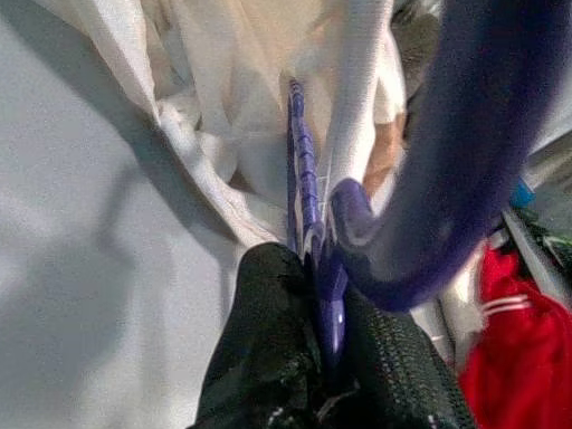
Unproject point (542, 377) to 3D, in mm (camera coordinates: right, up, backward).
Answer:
(183, -116, -323)

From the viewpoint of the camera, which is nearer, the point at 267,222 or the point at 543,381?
the point at 267,222

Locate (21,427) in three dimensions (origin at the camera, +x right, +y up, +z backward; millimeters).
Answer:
(-74, -60, -123)

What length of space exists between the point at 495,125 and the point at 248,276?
4.8 centimetres

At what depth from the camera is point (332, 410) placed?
6.2 centimetres

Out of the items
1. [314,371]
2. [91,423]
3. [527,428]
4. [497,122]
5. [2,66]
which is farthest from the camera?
[527,428]

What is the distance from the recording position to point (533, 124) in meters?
0.04

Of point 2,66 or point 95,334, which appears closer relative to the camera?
point 95,334

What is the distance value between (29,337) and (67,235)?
4.4 cm

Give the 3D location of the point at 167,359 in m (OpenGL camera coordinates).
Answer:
(-0.046, -0.056, -0.172)

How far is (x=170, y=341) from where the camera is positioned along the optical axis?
0.18 meters

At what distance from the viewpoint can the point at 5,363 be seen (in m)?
0.13

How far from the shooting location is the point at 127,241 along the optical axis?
0.628 ft

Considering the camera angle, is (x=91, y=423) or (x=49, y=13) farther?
(x=49, y=13)

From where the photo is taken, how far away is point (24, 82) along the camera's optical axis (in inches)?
7.73

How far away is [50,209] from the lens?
0.560ft

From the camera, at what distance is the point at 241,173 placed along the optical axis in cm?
22.6

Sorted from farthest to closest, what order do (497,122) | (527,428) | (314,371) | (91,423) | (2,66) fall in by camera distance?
(527,428)
(2,66)
(91,423)
(314,371)
(497,122)

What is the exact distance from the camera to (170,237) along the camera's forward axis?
212 mm

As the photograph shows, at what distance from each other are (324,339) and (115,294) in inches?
4.98

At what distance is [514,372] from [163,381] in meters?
0.28

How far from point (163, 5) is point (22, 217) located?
0.419 ft

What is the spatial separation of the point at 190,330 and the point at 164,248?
0.131 feet
